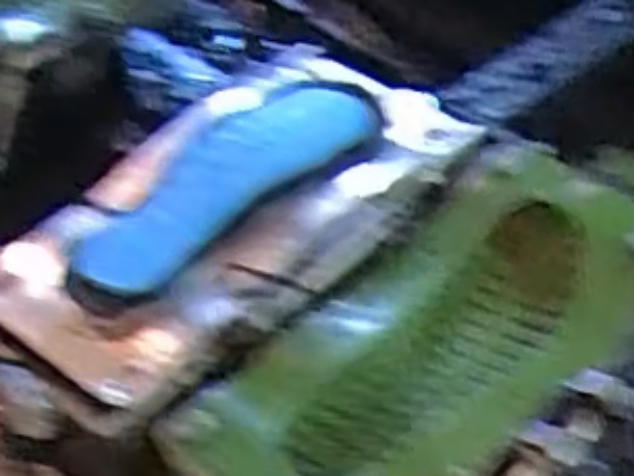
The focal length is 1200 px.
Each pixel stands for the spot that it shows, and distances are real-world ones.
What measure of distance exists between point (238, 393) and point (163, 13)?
1.742 feet

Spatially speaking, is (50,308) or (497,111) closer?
(50,308)

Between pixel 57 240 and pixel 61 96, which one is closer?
pixel 57 240

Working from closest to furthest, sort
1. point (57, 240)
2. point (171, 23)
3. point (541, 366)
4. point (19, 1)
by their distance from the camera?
point (541, 366)
point (57, 240)
point (19, 1)
point (171, 23)

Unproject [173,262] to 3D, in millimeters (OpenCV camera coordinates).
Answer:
(-100, 18, 851)

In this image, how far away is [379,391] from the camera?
2.588 ft

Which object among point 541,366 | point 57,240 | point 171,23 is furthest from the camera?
point 171,23

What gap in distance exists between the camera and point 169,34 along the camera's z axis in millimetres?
1207

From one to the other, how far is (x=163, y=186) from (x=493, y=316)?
25.5cm

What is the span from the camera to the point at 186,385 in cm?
77.7

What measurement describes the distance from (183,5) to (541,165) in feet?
1.483

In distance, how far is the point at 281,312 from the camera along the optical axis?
80.9 cm

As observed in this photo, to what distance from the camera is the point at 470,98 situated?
4.213ft

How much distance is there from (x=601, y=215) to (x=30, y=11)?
484mm

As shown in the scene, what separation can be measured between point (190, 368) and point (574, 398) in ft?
0.816

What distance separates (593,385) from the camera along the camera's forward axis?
2.373ft

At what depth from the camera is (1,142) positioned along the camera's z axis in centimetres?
102.3

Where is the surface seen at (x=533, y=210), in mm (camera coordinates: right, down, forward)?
(156, -20, 858)

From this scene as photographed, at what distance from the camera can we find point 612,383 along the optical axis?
2.355 feet

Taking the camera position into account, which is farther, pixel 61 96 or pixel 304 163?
pixel 61 96

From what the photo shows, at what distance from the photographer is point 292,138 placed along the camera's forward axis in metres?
0.876

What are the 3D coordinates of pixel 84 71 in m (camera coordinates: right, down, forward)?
(-0.190, -0.136, 1.011)

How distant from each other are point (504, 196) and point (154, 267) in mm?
255
